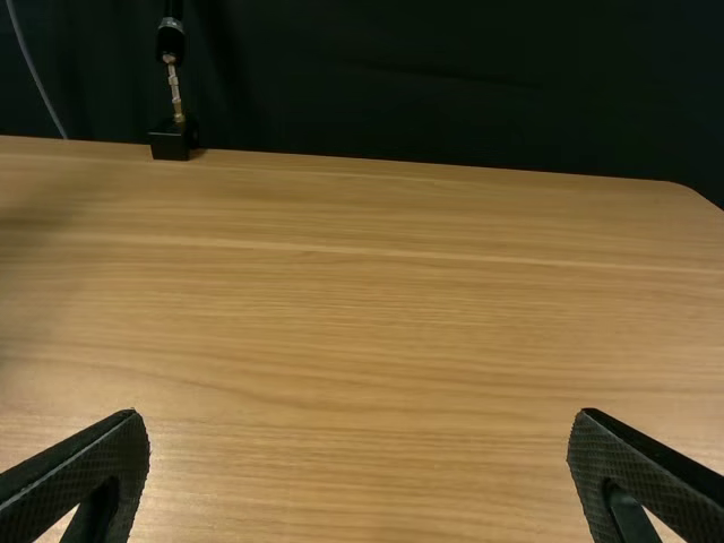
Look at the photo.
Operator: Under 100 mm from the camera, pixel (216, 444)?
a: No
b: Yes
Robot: a
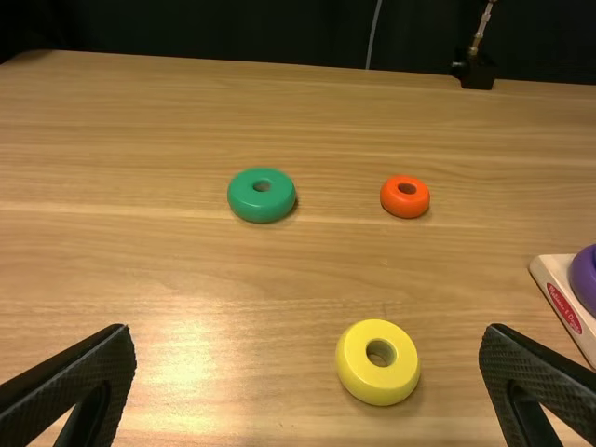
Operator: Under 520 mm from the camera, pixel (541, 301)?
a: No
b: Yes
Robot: b
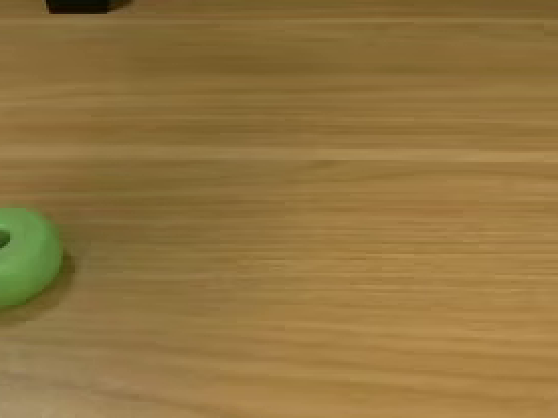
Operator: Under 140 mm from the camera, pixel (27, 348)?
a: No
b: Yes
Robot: a
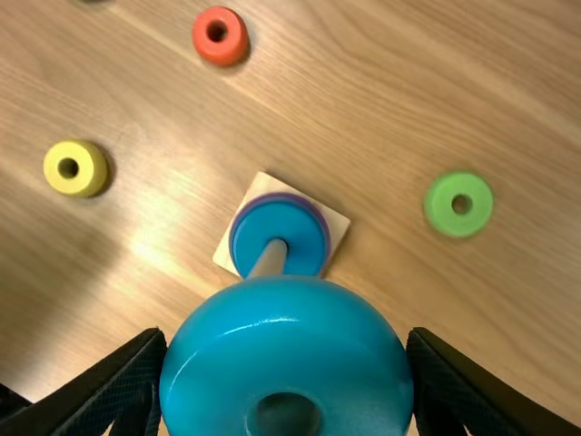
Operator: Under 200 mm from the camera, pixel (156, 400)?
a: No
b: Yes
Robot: b
